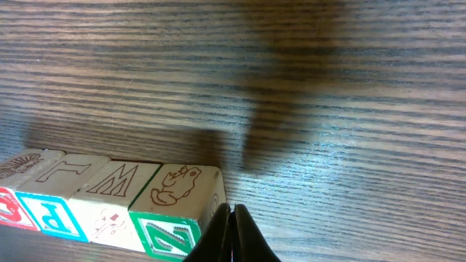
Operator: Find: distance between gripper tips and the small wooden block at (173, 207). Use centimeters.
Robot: around 2.3 cm
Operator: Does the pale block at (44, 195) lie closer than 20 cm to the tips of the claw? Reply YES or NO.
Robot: YES
